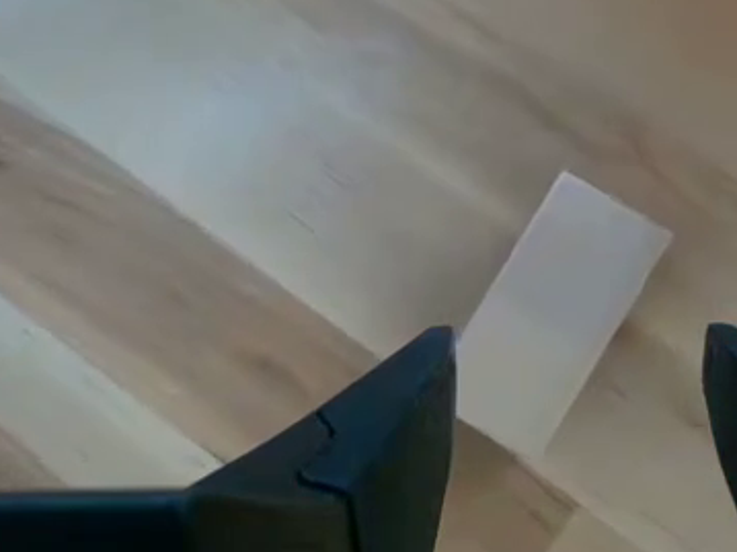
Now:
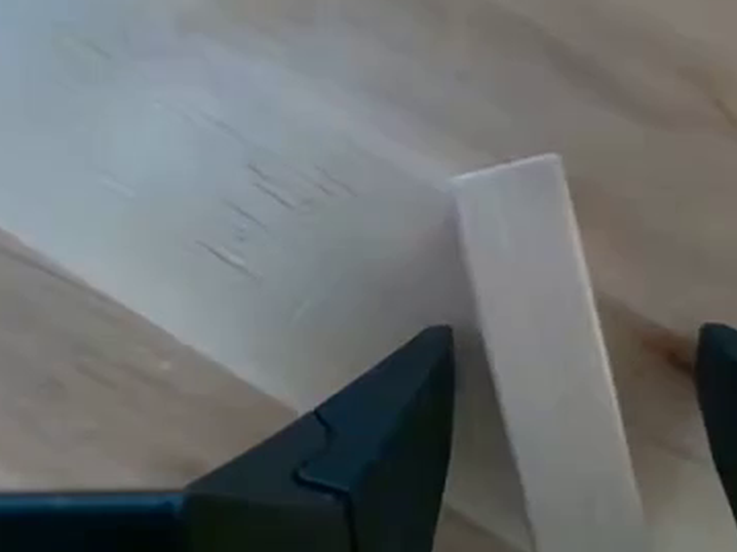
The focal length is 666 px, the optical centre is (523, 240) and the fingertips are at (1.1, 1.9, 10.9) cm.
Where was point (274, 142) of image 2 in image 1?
[334, 141]
